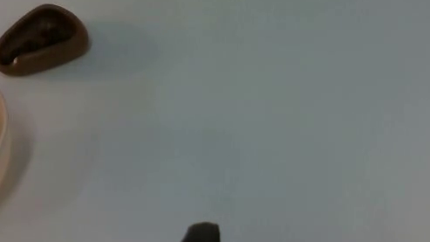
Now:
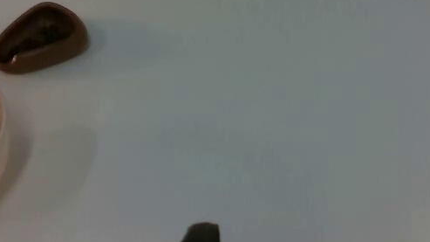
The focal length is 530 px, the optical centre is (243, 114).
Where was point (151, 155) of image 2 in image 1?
[152, 156]
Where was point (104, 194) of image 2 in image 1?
[105, 196]
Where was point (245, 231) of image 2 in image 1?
[247, 232]
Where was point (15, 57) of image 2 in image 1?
[16, 59]
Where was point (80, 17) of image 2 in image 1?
[81, 19]
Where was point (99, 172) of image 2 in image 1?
[101, 174]
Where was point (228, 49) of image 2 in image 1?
[229, 50]
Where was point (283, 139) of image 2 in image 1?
[284, 140]
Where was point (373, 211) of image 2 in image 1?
[375, 212]
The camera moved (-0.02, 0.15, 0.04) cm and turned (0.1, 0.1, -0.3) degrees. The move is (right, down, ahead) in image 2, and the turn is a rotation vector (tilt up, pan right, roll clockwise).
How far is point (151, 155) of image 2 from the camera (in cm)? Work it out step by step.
In image 1: (152, 156)
Lens distortion: small
With the camera's turn undone = (152, 156) rotated by (-0.1, -0.1, 0.3) degrees = (151, 156)
Disparity in y = 156 − 155 = 1 px, too small to triangulate
Depth ≈ 46.4 cm
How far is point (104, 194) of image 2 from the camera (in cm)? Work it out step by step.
In image 1: (105, 196)
Lens distortion: small
With the camera's turn undone = (105, 196) rotated by (-0.1, -0.1, 0.3) degrees = (104, 196)
Disparity in y = 196 − 194 = 2 px, too small to triangulate
Depth ≈ 43.8 cm
